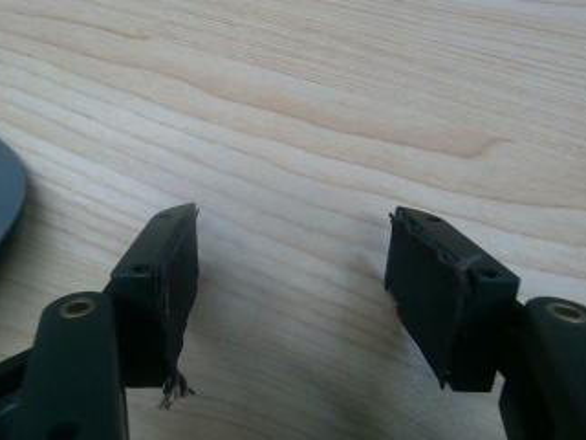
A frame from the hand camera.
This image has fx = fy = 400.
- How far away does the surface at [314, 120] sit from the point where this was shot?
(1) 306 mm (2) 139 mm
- (2)
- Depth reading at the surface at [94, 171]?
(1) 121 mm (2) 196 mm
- (1)
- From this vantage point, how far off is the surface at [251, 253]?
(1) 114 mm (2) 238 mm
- (1)
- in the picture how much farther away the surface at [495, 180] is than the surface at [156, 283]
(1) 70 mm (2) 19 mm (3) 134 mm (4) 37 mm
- (1)
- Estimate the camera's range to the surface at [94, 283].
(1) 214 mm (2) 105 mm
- (2)
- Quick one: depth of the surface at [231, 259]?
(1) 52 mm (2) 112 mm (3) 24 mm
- (2)
